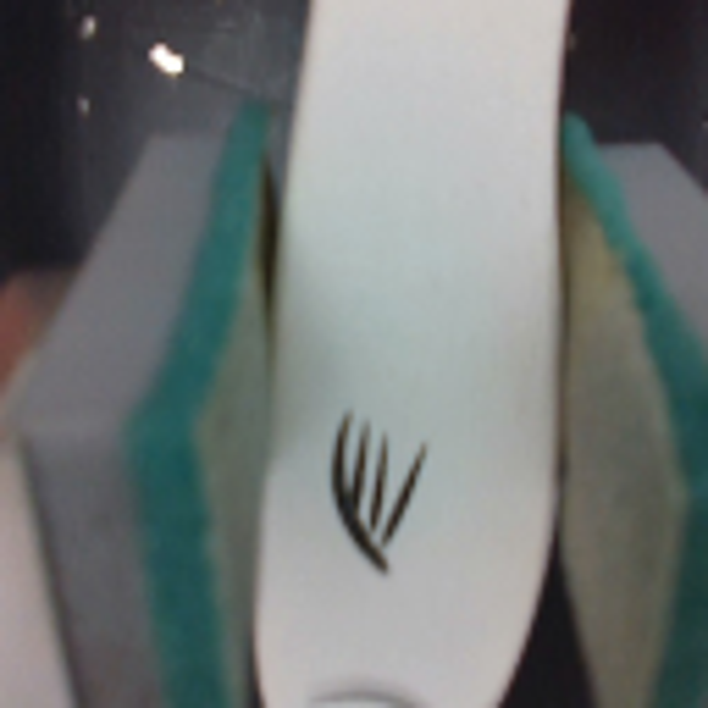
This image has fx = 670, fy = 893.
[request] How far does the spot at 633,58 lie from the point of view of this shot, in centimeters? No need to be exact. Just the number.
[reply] 15
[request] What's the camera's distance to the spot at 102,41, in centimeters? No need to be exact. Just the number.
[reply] 14
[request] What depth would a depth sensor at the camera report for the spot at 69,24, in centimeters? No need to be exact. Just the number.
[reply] 14
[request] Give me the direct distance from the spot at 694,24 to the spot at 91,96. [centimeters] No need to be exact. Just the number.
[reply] 13
